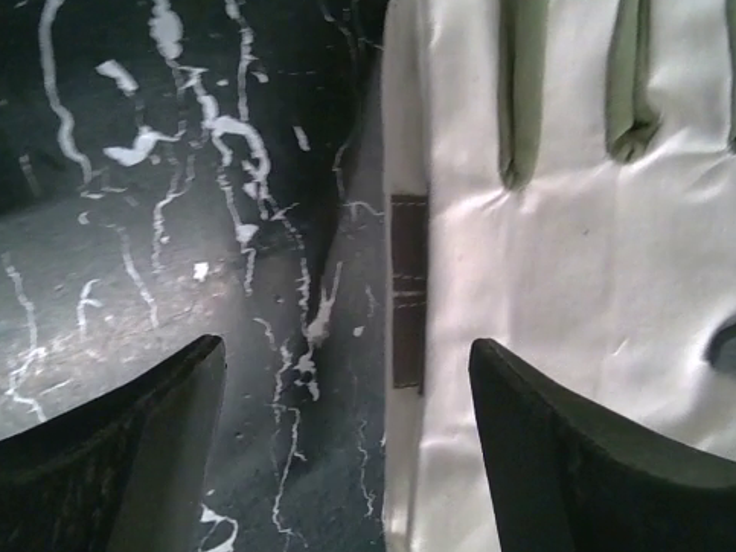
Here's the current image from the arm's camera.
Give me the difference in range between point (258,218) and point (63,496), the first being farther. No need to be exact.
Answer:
approximately 6 inches
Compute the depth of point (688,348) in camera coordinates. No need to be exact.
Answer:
approximately 8 inches
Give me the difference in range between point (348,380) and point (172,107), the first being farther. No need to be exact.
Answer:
approximately 4 inches
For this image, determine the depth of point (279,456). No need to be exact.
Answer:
approximately 10 inches
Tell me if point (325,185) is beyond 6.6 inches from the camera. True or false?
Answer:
true
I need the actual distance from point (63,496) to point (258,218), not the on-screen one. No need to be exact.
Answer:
approximately 6 inches
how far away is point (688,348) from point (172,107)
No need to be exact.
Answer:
approximately 7 inches
